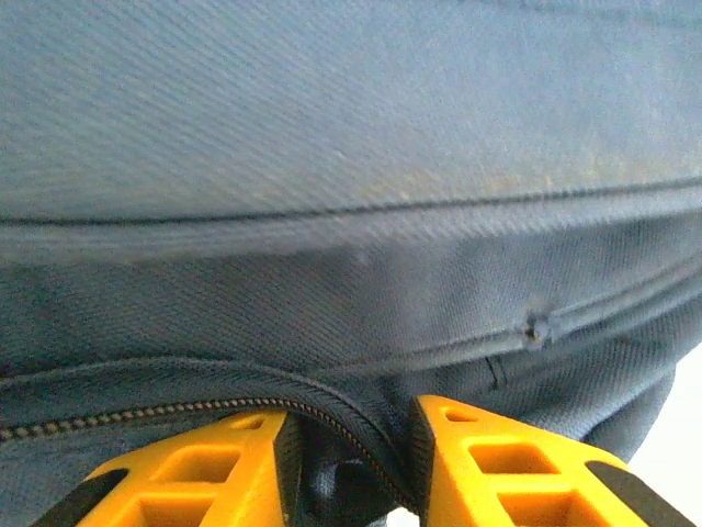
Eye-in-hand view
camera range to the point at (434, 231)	7 centimetres.
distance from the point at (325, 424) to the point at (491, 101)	7 centimetres.
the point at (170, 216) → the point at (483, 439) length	6 centimetres.
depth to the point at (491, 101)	8 centimetres.
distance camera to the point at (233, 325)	7 centimetres.
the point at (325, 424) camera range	8 centimetres.
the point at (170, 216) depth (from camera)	6 centimetres.
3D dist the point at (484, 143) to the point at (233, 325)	5 centimetres.
